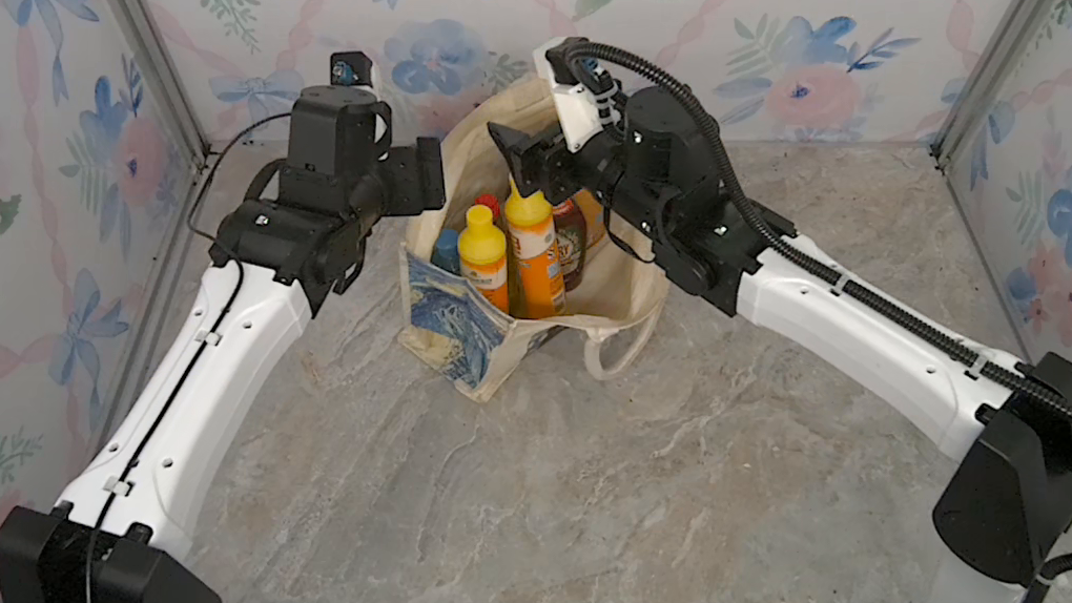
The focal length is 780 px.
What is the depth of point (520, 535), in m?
0.86
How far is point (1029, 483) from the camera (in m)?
0.46
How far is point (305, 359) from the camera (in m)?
1.00
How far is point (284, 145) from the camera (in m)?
1.25
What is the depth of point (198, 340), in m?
0.48
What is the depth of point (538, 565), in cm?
84.9
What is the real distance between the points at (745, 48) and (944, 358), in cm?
72.8
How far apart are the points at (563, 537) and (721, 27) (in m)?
0.71
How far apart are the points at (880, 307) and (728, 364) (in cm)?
48.5
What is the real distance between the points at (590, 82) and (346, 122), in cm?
19.1
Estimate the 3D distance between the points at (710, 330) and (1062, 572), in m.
0.53
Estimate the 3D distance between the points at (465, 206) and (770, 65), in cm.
57.4
